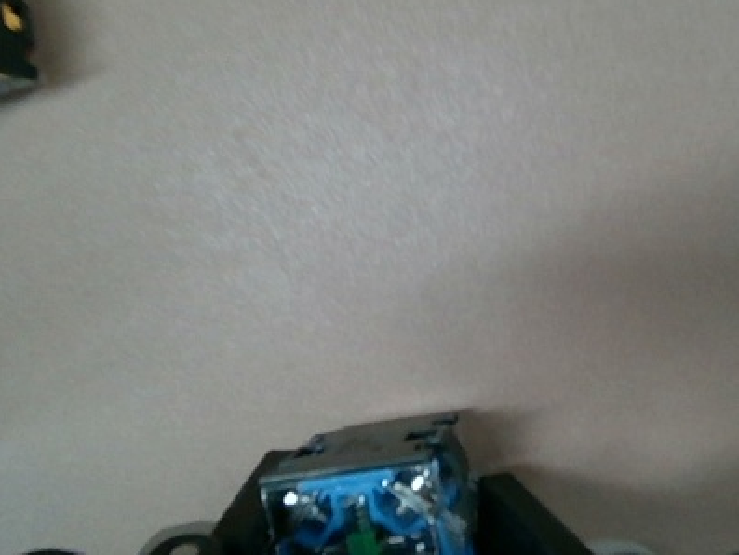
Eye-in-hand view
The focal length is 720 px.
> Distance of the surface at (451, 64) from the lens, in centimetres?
15.0 cm
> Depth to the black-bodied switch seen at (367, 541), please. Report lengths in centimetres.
12.7 cm
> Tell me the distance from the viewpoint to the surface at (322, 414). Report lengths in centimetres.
16.8 cm
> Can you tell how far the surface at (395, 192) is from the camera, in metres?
0.157 m
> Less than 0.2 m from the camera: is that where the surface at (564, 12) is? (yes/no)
yes
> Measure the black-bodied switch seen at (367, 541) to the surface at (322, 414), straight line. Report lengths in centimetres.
4.4 cm
